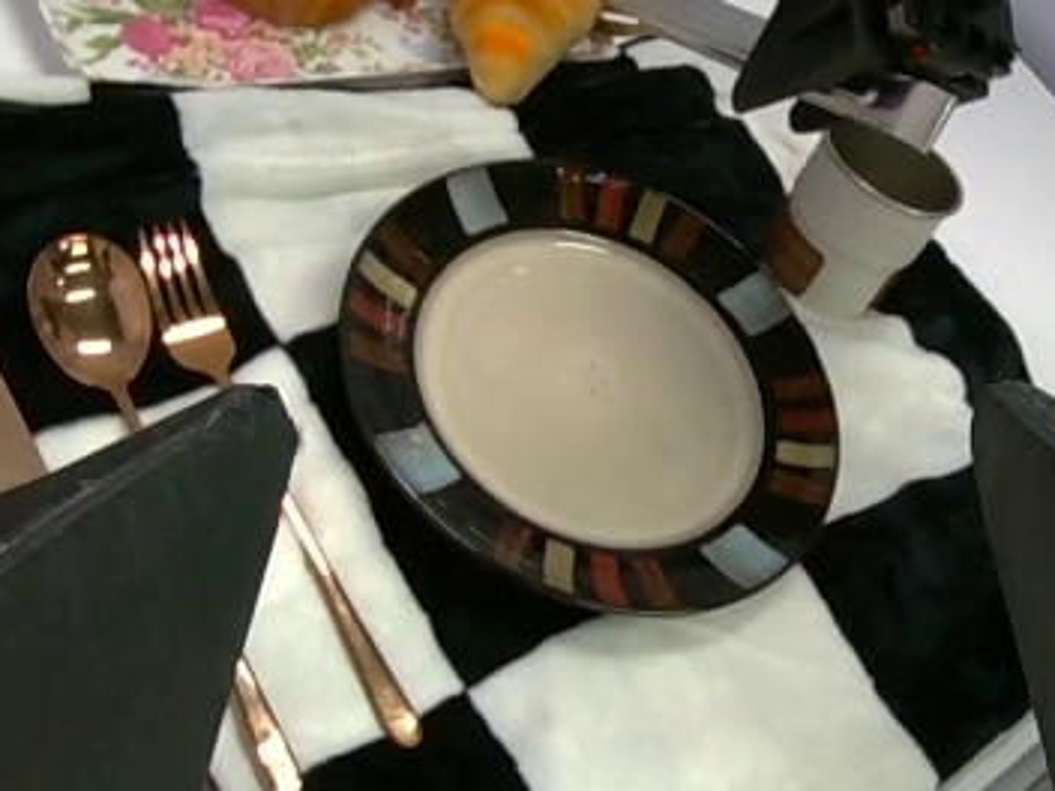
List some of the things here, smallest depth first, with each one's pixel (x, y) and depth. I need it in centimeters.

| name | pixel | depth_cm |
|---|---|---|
| copper fork | [193, 325] | 43.2 |
| round plate | [576, 376] | 49.6 |
| white cup | [864, 205] | 54.5 |

